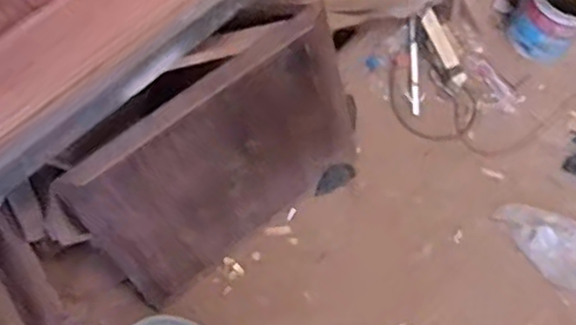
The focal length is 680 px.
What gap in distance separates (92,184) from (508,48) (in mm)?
1154

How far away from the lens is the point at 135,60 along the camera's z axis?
0.967 meters

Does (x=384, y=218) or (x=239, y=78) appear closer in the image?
(x=239, y=78)

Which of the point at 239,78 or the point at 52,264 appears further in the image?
the point at 52,264

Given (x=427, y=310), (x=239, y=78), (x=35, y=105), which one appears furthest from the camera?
(x=427, y=310)

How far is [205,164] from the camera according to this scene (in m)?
1.419

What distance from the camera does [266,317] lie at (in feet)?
5.317

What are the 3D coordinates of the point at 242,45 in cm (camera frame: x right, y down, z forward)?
(-8.7, -22.2, 129.6)

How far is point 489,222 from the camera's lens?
65.49 inches

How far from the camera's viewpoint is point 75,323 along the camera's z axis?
61.75 inches

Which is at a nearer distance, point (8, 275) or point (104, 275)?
point (8, 275)

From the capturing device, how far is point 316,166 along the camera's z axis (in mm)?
1657

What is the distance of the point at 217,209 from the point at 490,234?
66.3 centimetres

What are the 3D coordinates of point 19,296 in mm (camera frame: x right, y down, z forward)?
(-545, 271, 1379)

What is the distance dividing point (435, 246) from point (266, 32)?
2.277 ft

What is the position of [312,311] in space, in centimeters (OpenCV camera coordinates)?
(5.8, 35.4, 161.5)

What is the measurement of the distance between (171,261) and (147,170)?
30.7 centimetres

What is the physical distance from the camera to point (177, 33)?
3.274 feet

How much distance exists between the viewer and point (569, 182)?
1.718m

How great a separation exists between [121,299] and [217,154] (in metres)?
0.462

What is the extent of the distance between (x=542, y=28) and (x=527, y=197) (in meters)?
0.444

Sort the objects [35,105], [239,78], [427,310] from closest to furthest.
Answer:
[35,105] < [239,78] < [427,310]

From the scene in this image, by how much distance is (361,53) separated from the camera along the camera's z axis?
72.75 inches
